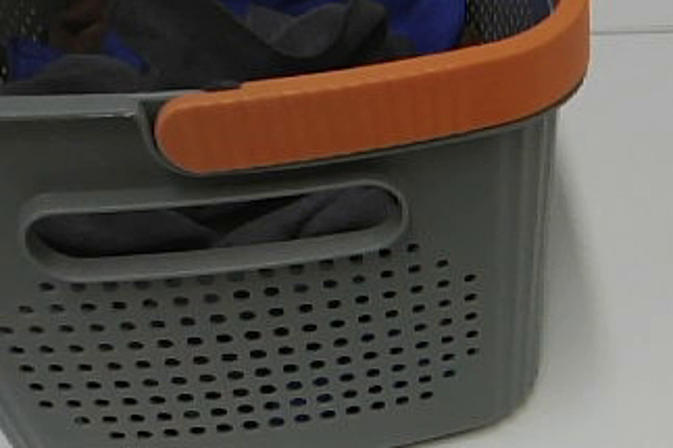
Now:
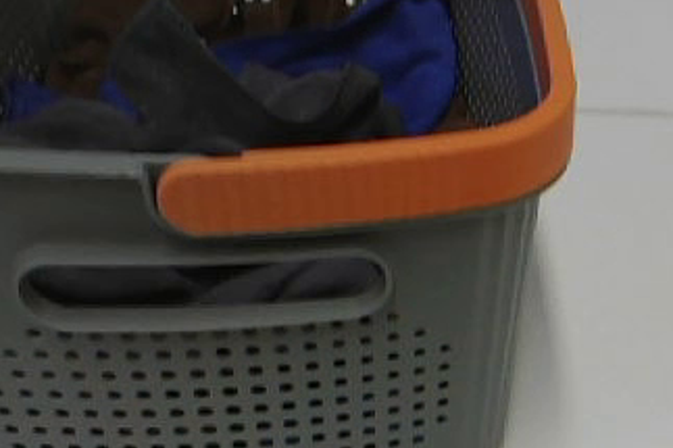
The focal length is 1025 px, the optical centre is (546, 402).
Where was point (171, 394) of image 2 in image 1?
[193, 341]
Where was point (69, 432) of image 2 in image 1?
[94, 386]
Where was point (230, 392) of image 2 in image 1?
[253, 336]
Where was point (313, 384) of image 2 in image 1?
[337, 322]
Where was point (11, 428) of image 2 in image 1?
[35, 385]
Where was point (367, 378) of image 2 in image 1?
[391, 313]
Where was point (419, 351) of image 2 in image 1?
[443, 282]
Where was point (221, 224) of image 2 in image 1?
[225, 158]
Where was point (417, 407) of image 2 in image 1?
[446, 340]
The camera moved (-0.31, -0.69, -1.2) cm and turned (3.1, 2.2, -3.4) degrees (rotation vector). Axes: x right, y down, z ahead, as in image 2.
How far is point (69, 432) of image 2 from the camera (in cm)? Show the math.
In image 1: (94, 386)
Lens distortion: small
With the camera's turn undone = (94, 386) rotated by (-3.1, -2.2, 3.4) degrees = (46, 413)
Shift in x = 46 - 69 = -23 px
Pixels from centre = 46 - 546 = -500 px
Depth = (focal length * move right - pixels from centre * move ahead) / shift = (1025 * (-0.31) - (-500) * (-1.2)) / (-23) = (-317.75 - 600) / (-23) = -917.75 / (-23) = 39.9 cm
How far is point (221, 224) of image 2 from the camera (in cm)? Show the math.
In image 1: (225, 158)
Lens distortion: small
With the camera's turn undone = (225, 158) rotated by (-3.1, -2.2, 3.4) degrees = (199, 194)
Shift in y = 194 - 224 = -30 px
Pixels from centre = 194 - 402 = -208 px
Depth = (focal length * move down - pixels from centre * move ahead) / shift = (1025 * (-0.69) - (-208) * (-1.2)) / (-30) = (-707.25 - 249.6) / (-30) = -956.85 / (-30) = 31.9 cm
